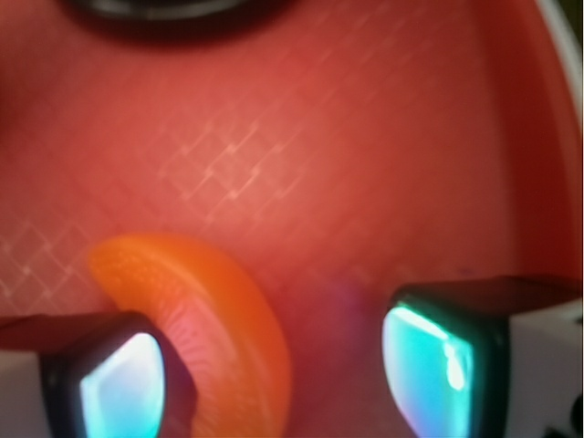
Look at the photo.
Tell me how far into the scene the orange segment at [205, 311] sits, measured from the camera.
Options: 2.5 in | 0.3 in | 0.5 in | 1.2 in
2.5 in

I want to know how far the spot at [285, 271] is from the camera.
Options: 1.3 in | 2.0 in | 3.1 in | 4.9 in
3.1 in

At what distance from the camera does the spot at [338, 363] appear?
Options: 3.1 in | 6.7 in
3.1 in

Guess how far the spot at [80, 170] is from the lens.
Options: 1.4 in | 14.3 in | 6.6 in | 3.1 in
3.1 in

